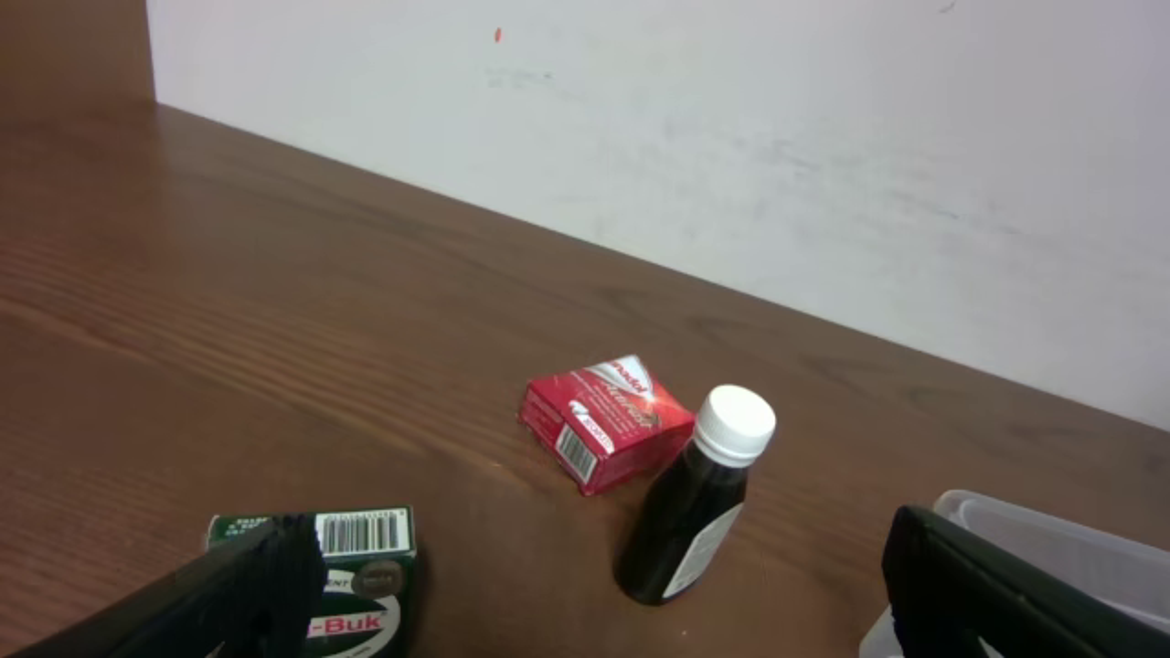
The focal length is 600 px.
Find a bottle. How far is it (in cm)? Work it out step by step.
Location: (691, 505)
Edges: (660, 475), (734, 519)
Span in the image = √((734 - 660)² + (519 - 475)²) = 86 px
True span ≈ 3.9 cm
Distance from the camera = focal length × true span / span in the image = 600 × 3.9 / 86 = 27.2 cm
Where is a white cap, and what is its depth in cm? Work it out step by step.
Location: (737, 419)
Edges: (716, 461), (751, 391)
Span in the image = √((751 - 716)² + (461 - 391)²) = 78 px
True span ≈ 3.3 cm
Distance from the camera = focal length × true span / span in the image = 600 × 3.3 / 78 = 25.4 cm
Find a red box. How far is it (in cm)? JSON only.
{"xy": [607, 419], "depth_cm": 33.4}
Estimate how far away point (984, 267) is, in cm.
57.3
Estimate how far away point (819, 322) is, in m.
0.618
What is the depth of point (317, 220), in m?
0.526
